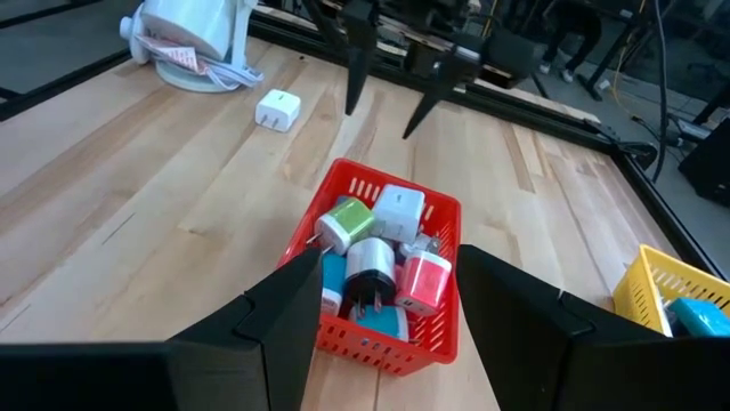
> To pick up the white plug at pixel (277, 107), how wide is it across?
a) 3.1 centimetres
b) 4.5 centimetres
b
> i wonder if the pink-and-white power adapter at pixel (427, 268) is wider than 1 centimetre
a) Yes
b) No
a
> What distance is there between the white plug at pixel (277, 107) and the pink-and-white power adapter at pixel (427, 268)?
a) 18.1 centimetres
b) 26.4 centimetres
b
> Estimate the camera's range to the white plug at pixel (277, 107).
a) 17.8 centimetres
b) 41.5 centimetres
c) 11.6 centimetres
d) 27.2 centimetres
b
